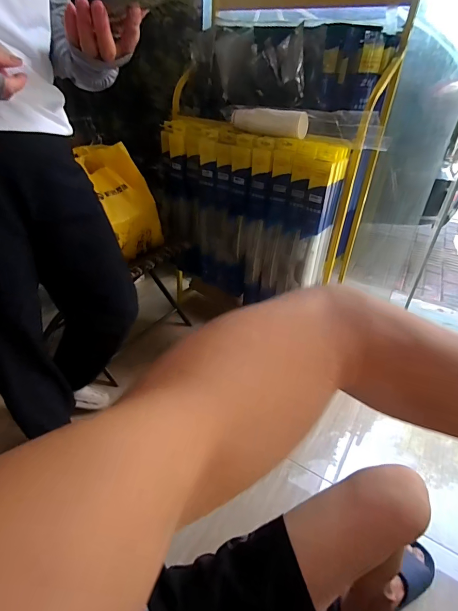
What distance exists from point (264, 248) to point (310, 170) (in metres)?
0.310

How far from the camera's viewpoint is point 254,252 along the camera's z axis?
3.880 feet

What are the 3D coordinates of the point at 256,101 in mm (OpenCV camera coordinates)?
(86, -634, 1066)

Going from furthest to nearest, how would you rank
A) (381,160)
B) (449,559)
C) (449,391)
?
(381,160), (449,559), (449,391)

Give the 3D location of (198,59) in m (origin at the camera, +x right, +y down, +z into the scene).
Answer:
(-0.102, -0.820, 1.140)

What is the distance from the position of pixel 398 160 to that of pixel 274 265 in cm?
56.8

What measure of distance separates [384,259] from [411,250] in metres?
0.229

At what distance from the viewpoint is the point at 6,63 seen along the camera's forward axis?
406mm

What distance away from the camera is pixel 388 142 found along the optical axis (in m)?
1.179

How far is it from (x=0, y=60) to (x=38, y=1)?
0.646 feet

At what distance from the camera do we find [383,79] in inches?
35.44

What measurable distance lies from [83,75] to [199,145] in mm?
566

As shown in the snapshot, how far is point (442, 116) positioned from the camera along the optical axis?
3.346ft

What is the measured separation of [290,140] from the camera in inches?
37.17

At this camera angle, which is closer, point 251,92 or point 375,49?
point 375,49

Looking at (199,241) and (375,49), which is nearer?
(375,49)

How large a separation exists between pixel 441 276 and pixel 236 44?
6.711 ft

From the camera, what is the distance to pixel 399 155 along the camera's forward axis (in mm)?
1176

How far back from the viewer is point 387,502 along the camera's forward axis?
47.2cm

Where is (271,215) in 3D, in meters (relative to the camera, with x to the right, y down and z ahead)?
(0.133, -0.285, 1.083)

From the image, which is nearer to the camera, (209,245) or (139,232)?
(139,232)

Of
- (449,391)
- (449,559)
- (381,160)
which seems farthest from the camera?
(381,160)

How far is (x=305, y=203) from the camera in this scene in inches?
38.74
